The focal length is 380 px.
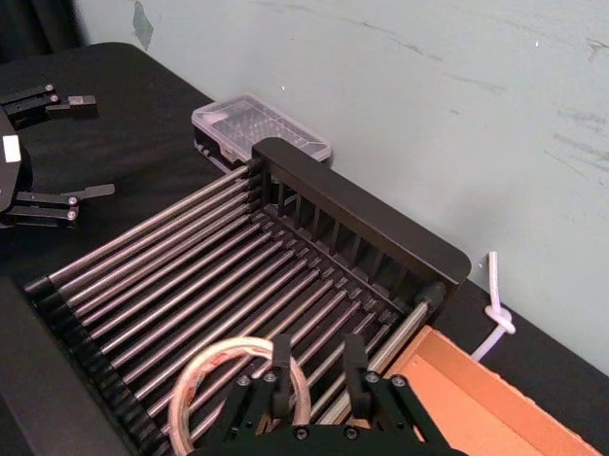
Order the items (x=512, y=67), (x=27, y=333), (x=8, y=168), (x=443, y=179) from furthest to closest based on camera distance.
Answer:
(x=443, y=179), (x=512, y=67), (x=8, y=168), (x=27, y=333)

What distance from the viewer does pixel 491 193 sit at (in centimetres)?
32.7

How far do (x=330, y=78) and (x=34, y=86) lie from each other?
0.47 m

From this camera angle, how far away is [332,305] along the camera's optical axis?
329 millimetres

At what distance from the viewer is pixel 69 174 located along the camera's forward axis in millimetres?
438

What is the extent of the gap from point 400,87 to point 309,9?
12.5cm

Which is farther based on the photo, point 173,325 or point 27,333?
point 173,325

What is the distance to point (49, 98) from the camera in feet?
0.95

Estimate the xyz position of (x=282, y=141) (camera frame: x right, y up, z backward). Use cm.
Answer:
(-2.1, 8.2, -36.5)

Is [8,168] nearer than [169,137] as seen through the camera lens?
Yes

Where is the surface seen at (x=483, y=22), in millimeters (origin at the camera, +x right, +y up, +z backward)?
(127, 146, -270)

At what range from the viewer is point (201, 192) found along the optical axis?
0.32m

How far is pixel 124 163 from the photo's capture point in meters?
0.46

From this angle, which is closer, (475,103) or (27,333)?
(27,333)

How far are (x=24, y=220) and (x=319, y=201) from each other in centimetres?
21.1

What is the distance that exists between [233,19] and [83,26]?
586 mm

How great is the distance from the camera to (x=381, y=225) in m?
0.30

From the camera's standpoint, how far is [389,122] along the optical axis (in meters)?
0.37

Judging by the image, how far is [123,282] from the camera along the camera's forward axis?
31.2 cm

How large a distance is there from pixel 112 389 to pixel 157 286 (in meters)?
0.10

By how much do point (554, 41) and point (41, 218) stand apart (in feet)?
1.15

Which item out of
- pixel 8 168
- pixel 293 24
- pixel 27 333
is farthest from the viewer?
pixel 293 24

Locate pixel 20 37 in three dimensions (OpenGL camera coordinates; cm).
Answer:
(-60.7, 40.9, -81.9)
